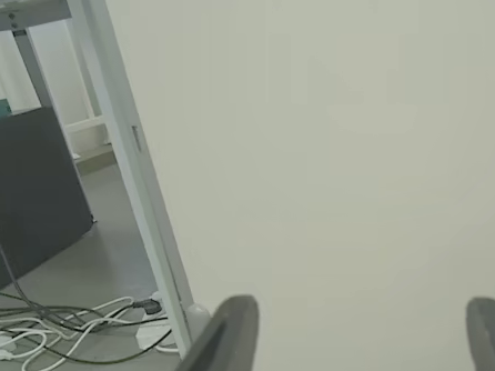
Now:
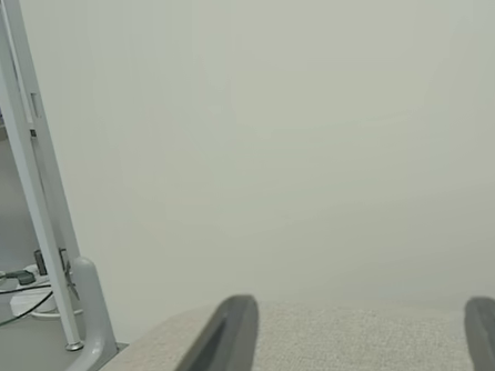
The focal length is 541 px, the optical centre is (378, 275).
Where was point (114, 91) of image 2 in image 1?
[219, 118]
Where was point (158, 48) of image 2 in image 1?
[265, 63]
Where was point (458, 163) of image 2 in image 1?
out of view
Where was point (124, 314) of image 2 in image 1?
hidden
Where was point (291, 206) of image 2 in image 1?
[432, 249]
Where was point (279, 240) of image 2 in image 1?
[417, 291]
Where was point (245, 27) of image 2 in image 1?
[372, 25]
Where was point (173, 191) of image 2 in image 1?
[290, 232]
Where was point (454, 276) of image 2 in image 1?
out of view
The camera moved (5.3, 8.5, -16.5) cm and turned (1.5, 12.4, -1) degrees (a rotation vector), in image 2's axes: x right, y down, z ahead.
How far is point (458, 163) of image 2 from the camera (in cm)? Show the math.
Same point in image 1: out of view, so can't triangulate
Depth by eye ≈ 67.9 cm
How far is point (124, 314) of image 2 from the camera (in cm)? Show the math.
Same point in image 1: hidden, so can't triangulate
Depth by eye ≈ 91.3 cm
